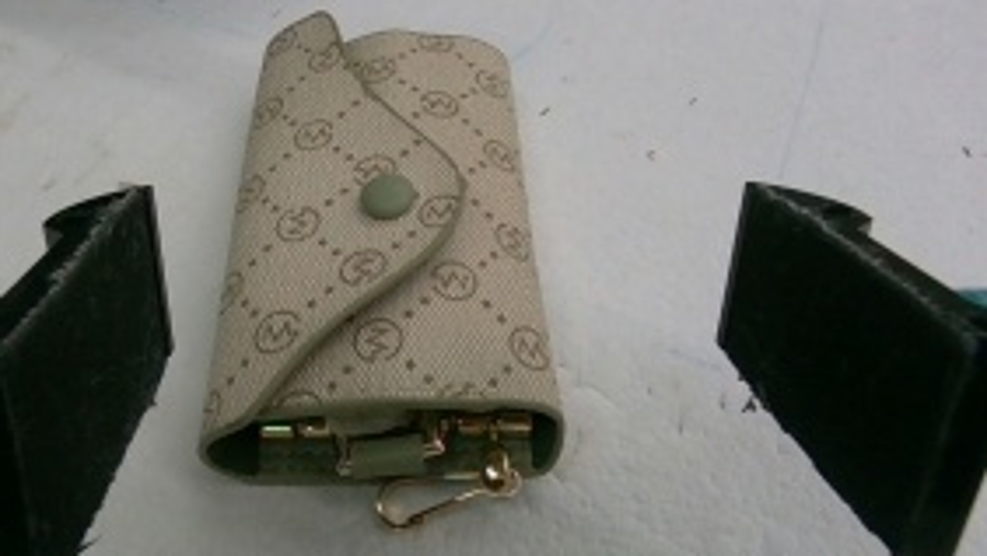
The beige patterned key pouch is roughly six centimetres across.
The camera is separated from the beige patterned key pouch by thirteen centimetres.
